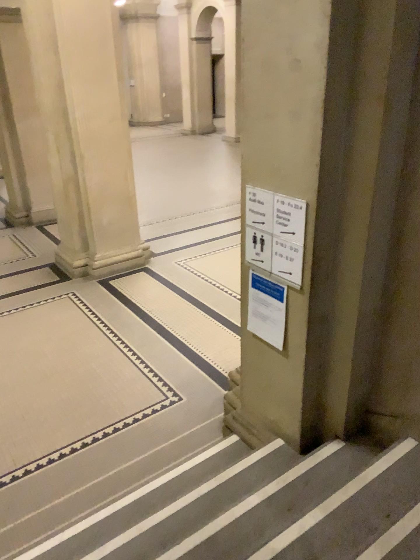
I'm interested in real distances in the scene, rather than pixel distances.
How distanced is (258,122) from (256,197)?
0.37 metres

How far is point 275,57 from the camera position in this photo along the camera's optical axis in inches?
79.8

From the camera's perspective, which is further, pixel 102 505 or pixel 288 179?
pixel 102 505

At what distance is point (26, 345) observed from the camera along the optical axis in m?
4.40

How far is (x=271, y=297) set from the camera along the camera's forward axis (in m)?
2.51

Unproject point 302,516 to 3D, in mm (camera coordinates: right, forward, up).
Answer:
(408, 2029, -1065)

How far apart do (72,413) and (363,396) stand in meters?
2.17

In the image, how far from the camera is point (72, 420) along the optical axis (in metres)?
3.46

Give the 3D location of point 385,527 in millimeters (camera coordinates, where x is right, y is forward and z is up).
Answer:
(704, 1847, -1014)

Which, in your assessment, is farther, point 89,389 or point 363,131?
point 89,389

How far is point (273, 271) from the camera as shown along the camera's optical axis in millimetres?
2443

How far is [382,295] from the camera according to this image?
7.62 ft

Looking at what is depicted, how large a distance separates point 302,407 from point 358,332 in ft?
1.91

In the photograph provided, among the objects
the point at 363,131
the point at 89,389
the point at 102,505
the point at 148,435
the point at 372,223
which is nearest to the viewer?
the point at 363,131

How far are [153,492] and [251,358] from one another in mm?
961

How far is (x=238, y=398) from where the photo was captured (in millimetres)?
3076

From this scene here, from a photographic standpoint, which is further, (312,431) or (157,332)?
(157,332)

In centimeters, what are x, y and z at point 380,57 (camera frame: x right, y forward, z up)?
(67, 181, 85)

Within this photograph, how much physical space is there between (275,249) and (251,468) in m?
1.25

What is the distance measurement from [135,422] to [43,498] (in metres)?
0.82

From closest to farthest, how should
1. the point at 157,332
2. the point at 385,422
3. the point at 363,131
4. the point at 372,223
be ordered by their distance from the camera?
the point at 363,131 < the point at 372,223 < the point at 385,422 < the point at 157,332

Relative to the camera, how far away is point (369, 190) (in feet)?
6.70

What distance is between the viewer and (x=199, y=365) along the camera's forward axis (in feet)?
13.3
